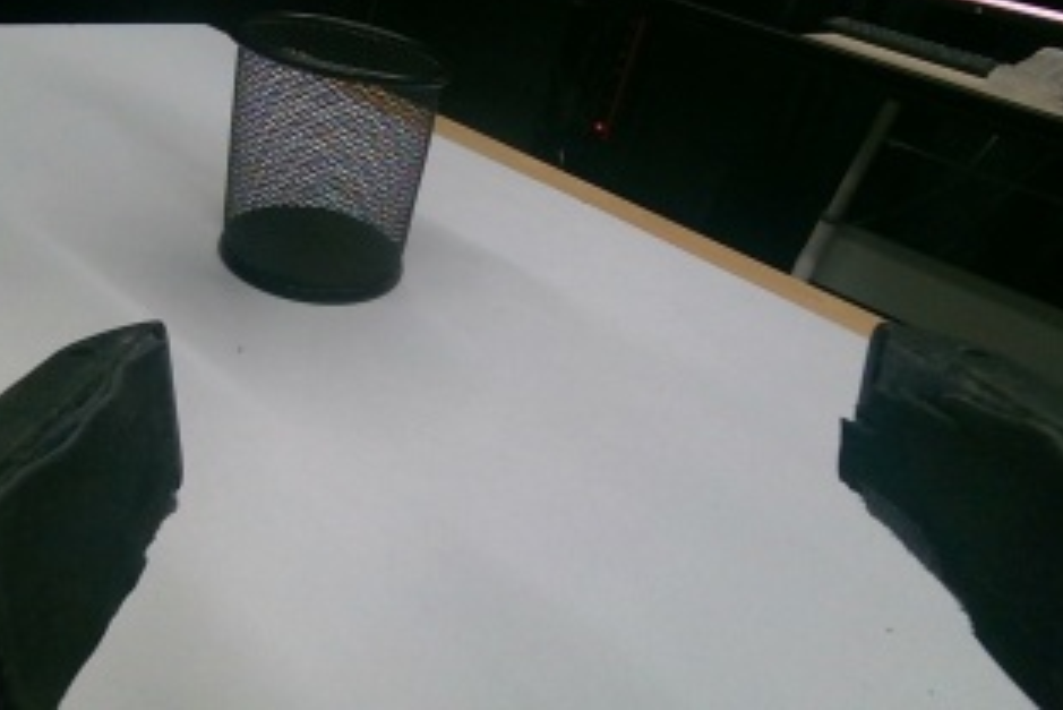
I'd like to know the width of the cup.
~8 centimeters
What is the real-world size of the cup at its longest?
~12 centimeters
